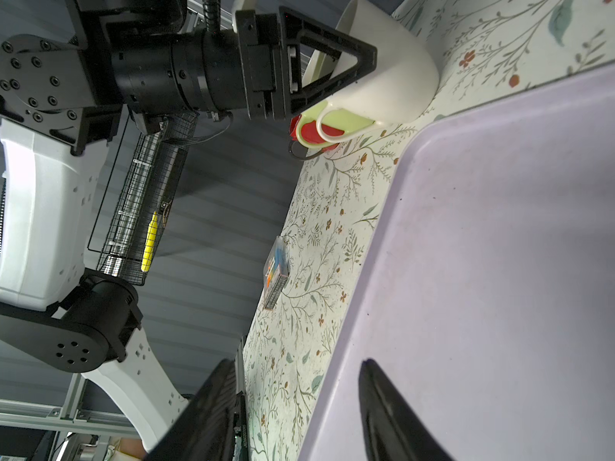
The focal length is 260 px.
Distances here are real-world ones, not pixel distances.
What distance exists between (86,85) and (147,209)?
1.683 ft

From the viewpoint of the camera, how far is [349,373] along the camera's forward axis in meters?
0.248

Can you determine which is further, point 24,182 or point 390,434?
point 24,182

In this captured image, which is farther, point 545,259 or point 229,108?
point 229,108

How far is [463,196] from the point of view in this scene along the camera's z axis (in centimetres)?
18.5

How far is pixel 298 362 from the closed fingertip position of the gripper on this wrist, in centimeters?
29.4

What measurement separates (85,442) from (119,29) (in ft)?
3.580

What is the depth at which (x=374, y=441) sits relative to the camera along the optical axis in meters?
0.082

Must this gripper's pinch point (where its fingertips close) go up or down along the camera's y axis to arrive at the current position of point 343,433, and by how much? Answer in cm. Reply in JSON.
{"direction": "down", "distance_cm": 11.8}

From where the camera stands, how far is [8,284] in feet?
0.816

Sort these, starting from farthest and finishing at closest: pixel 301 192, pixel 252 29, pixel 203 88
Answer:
pixel 301 192, pixel 203 88, pixel 252 29

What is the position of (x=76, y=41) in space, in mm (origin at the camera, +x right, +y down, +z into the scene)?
(-181, -139, 192)

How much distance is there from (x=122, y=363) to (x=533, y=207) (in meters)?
0.432

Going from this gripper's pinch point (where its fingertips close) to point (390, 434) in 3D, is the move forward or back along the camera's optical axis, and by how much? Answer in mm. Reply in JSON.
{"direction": "back", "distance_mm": 28}

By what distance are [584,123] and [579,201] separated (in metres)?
0.039

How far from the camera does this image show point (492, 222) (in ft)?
0.530

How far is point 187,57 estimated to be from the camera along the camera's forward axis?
19.3cm

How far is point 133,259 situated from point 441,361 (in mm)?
700

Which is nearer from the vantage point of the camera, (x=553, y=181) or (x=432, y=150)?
(x=553, y=181)

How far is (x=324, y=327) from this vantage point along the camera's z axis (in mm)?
325

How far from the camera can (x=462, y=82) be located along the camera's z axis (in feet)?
0.730

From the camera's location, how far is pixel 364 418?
9.1 centimetres

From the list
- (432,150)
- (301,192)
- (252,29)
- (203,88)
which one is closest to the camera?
(252,29)

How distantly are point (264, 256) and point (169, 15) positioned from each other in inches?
23.77

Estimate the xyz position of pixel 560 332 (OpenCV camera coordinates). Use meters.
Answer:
(0.111, 0.042, 0.119)

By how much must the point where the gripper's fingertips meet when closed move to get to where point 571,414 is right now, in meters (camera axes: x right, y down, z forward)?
(0.110, 0.020, 0.014)

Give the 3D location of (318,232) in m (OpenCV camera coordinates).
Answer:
(0.017, 0.003, 0.434)
